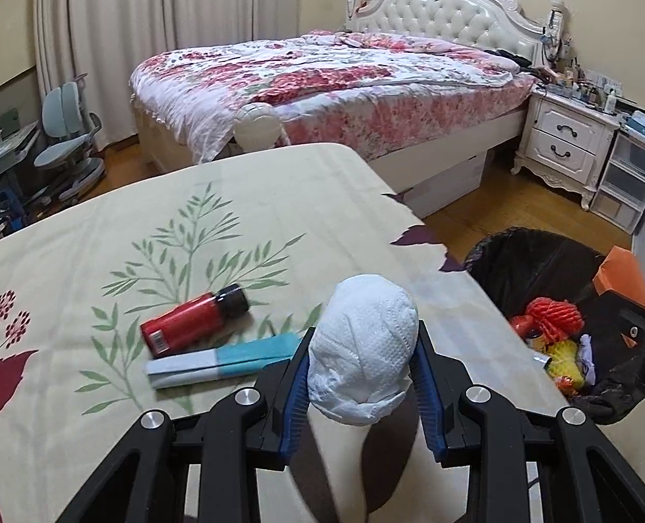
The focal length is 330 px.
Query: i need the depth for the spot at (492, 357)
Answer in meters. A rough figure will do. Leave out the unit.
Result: 0.18
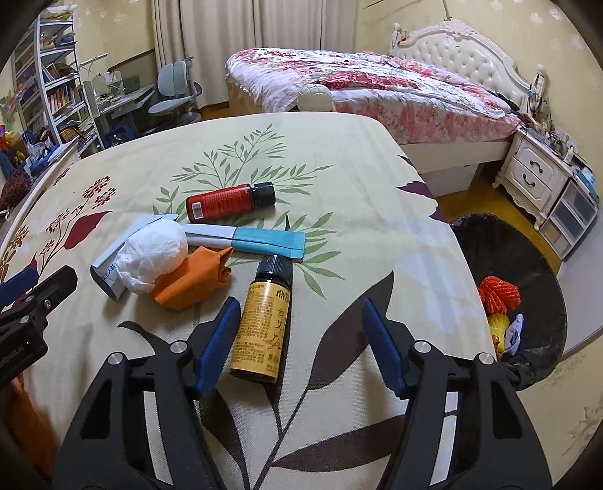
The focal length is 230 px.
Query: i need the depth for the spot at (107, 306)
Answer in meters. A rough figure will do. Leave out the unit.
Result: 0.13
